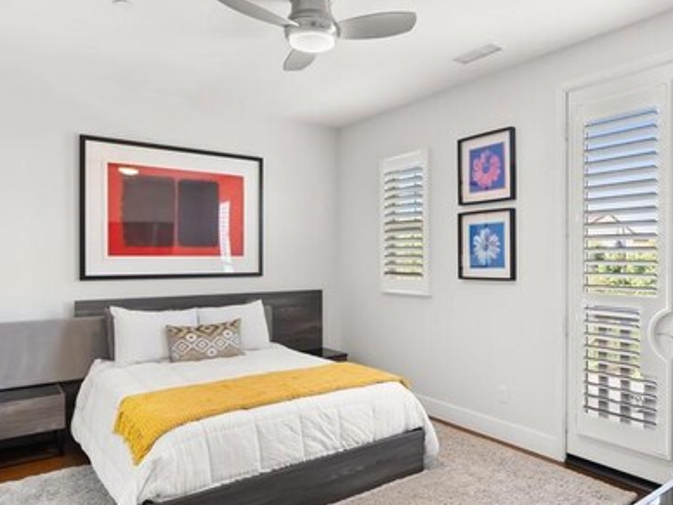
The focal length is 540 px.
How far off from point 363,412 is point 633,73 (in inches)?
98.3

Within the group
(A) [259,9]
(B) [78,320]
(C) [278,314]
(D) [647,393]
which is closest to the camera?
(A) [259,9]

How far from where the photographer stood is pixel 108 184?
4.38m

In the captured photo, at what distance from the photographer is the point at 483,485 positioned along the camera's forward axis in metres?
3.05

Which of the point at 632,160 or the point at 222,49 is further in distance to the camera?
the point at 222,49

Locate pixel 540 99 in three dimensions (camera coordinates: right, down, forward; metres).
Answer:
(1.38, -1.03, 3.54)

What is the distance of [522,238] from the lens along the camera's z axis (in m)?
3.64

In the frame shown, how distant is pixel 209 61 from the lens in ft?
12.3

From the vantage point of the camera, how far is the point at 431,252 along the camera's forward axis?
14.5 ft

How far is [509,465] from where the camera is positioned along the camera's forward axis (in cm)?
331

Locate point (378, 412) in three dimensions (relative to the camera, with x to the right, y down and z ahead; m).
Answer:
(0.26, 0.94, 3.12)

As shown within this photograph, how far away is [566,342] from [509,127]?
1.54 metres

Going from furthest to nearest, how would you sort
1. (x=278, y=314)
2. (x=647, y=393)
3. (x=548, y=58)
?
(x=278, y=314) > (x=548, y=58) > (x=647, y=393)

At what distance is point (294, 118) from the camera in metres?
5.21

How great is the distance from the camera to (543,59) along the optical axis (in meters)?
3.52

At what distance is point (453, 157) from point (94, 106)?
283 cm

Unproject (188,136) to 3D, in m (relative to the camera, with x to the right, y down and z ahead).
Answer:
(-1.25, -0.99, 4.74)

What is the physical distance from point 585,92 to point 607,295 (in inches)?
49.8

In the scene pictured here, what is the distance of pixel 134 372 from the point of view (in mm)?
3594

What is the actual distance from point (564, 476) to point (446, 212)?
2088mm

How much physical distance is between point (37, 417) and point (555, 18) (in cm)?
400

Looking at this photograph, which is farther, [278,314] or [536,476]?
[278,314]
